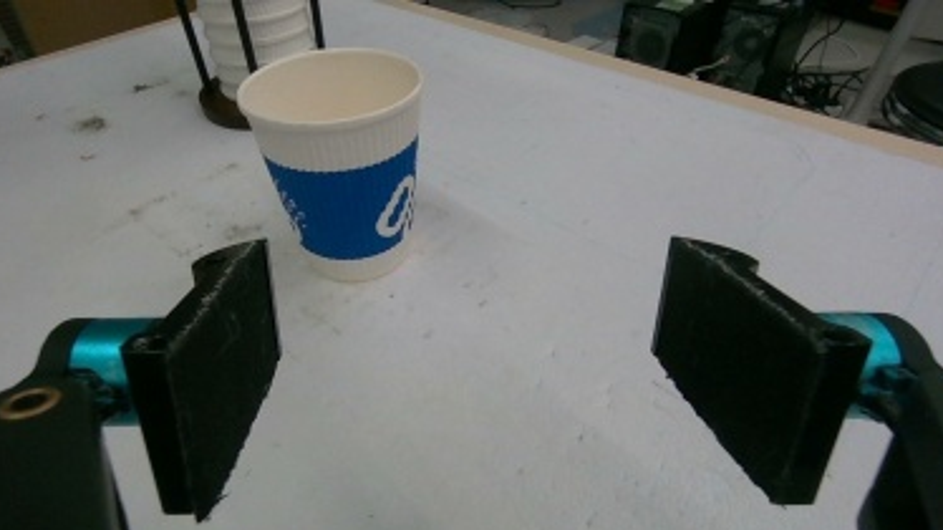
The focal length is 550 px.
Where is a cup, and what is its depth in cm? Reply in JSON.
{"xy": [339, 162], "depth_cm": 22.1}
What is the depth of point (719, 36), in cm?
152.2
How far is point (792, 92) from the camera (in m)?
1.690
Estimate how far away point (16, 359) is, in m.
0.251
